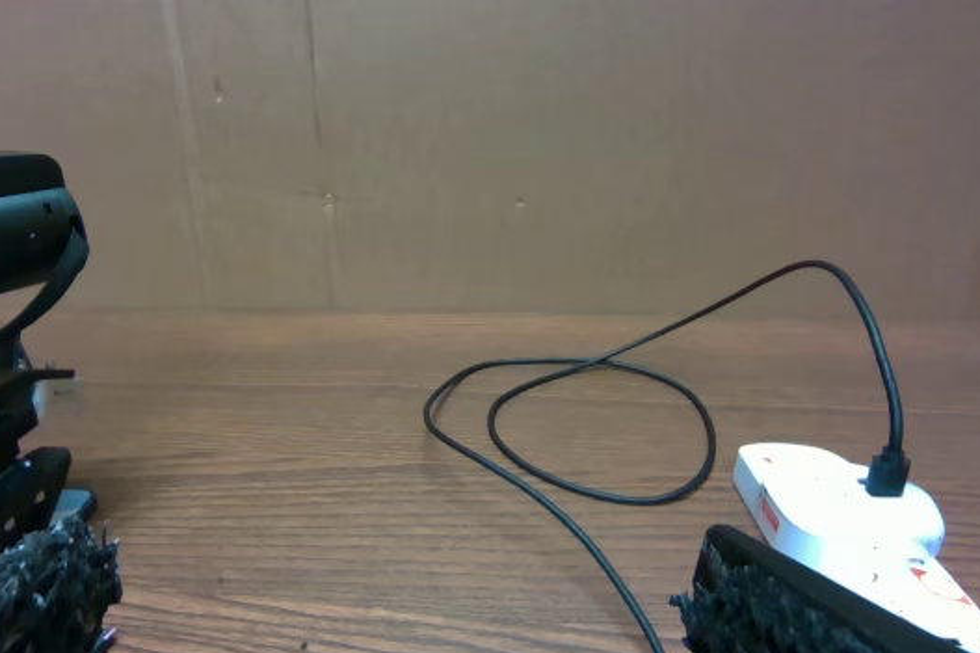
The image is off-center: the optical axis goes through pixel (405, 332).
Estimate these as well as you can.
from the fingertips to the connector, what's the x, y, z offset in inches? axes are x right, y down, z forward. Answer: [9.5, 1.2, 7.9]
